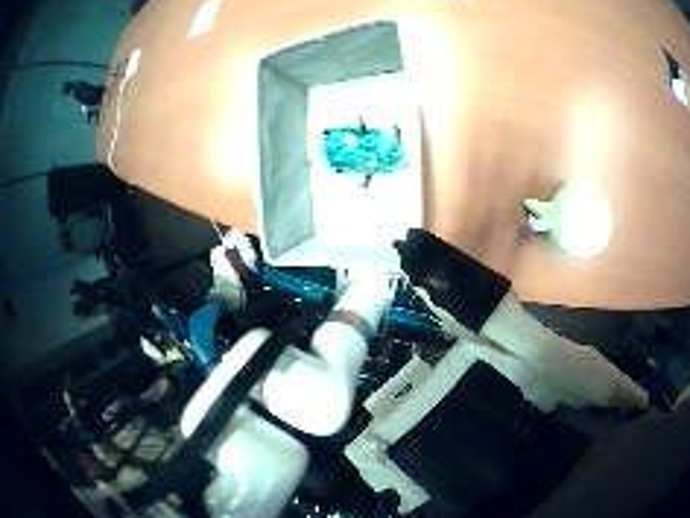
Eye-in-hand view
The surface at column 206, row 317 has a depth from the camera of 611 mm.
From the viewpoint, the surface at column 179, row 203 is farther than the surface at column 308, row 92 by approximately 293 mm.
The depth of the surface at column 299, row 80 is 337 mm.
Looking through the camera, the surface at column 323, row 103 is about 375 mm away.
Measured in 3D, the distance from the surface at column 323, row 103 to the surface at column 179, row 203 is 634 mm.
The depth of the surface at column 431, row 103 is 313 mm.
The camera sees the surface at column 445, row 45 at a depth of 256 mm.
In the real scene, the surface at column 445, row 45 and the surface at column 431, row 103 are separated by 130 mm, point to point.
